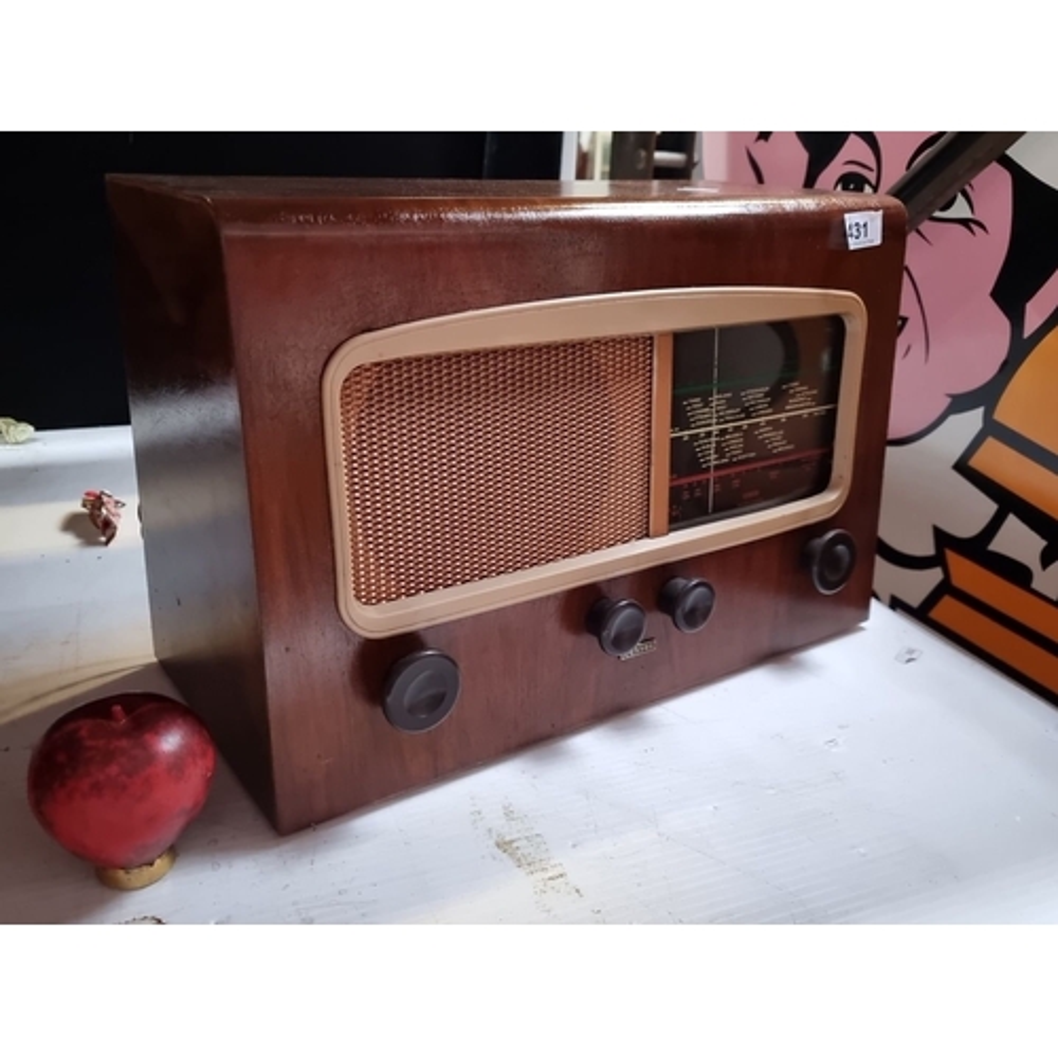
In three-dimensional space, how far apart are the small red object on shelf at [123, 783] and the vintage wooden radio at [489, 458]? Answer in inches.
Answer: About 10.7 inches.
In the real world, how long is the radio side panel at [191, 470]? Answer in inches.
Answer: About 14.2 inches.
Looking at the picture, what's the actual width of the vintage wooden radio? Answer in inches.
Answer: About 17.2 inches.
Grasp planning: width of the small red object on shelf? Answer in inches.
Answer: About 3.5 inches.
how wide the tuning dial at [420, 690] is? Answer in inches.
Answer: About 1.6 inches.
